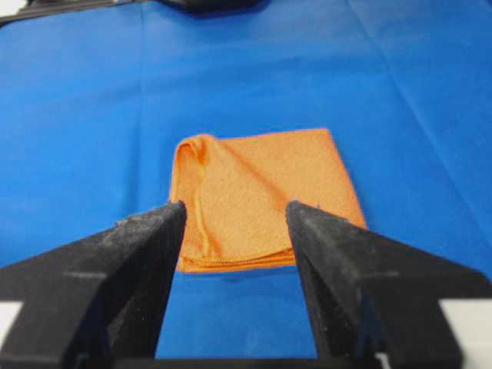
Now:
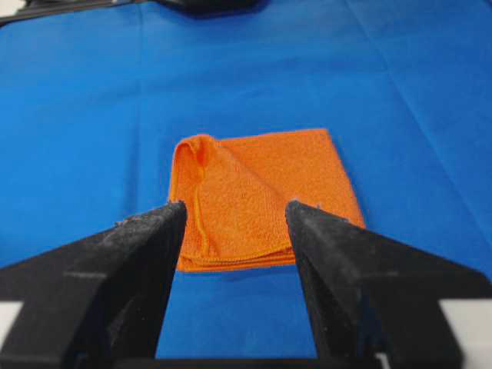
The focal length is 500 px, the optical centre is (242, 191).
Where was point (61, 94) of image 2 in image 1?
[61, 93]
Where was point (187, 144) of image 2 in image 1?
[188, 144]
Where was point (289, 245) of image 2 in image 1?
[290, 246]
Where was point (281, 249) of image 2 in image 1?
[282, 250]
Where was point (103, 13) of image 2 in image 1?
[103, 12]
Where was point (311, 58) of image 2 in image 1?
[312, 58]
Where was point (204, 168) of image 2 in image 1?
[205, 168]
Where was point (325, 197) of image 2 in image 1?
[326, 197]
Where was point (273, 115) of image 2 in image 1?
[274, 115]
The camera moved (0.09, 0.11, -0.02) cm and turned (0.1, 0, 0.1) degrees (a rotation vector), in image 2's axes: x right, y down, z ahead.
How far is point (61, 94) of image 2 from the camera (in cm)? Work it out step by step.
Same point in image 1: (61, 93)
Lens distortion: small
Without the rotation = (61, 93) rotated by (-0.1, 0, -0.1) degrees = (61, 94)
Disparity in x = 61 − 61 = 0 px, too small to triangulate
Depth ≈ 61.5 cm
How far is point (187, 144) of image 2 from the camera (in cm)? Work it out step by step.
Same point in image 1: (188, 144)
Lens distortion: small
Without the rotation = (188, 144) rotated by (-0.1, 0, -0.1) degrees = (188, 145)
Disparity in x = 188 − 187 = 1 px, too small to triangulate
Depth ≈ 46.5 cm
